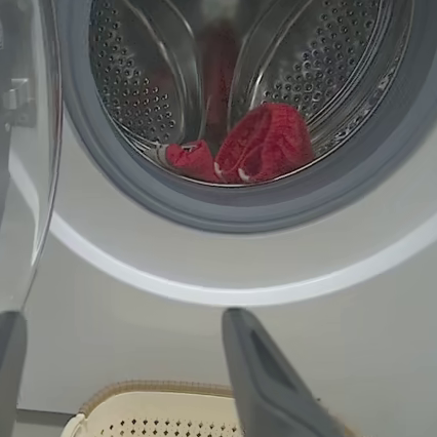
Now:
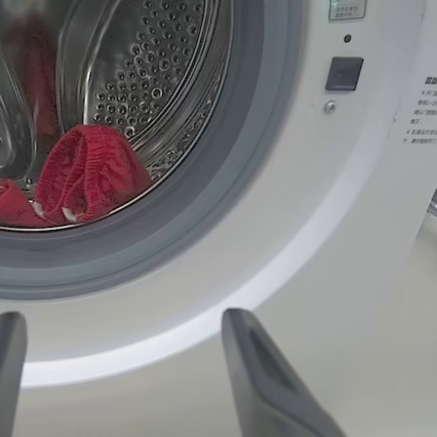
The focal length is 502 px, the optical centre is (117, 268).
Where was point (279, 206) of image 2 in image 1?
[428, 182]
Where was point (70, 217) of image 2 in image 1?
[243, 177]
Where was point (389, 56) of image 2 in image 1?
out of view
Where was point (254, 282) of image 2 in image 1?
[395, 247]
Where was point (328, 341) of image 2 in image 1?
out of view
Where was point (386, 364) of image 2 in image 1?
out of view
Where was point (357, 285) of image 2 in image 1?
out of view
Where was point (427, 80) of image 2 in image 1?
out of view
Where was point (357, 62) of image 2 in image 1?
out of view
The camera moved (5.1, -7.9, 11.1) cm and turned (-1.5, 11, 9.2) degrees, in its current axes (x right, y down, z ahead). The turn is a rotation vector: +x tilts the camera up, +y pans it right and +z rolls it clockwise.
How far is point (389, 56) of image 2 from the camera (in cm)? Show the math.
Same point in image 1: out of view, so can't triangulate
Depth ≈ 30.6 cm
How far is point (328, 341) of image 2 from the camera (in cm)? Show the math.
Same point in image 1: out of view, so can't triangulate
Depth ≈ 44.1 cm
